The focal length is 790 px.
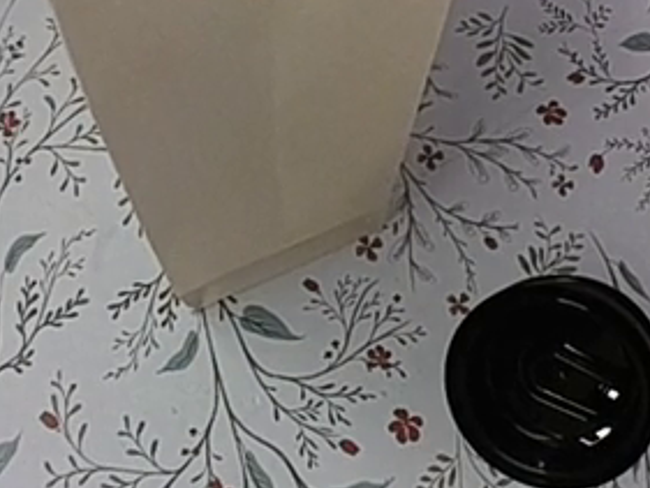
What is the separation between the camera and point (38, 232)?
0.401m

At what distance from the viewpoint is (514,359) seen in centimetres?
31.9

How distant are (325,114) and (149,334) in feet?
0.583

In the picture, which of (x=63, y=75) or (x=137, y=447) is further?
(x=63, y=75)

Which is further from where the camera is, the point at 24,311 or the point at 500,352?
the point at 24,311

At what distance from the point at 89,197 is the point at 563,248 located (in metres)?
0.255

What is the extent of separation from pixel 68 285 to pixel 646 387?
279 millimetres

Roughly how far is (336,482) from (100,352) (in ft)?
0.430

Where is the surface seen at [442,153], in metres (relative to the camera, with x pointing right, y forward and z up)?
(0.064, 0.424, 0.049)

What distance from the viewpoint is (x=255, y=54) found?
208 mm

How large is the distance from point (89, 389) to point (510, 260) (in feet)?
0.737

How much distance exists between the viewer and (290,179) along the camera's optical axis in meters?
0.293

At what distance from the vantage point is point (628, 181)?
16.67 inches

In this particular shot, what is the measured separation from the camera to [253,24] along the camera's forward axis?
0.196 metres

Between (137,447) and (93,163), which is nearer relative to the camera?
(137,447)

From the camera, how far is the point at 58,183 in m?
0.410

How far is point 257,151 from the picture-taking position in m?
0.262

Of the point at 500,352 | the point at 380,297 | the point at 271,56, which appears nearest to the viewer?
the point at 271,56

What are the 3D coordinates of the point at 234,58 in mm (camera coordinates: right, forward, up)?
(-25, 205, 49)

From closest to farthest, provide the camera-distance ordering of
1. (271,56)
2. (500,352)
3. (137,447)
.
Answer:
(271,56) → (500,352) → (137,447)

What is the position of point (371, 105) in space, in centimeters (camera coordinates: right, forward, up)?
(1.6, 26.5, 4.7)

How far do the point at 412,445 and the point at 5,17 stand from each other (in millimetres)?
341

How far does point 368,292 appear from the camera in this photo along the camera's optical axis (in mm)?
397
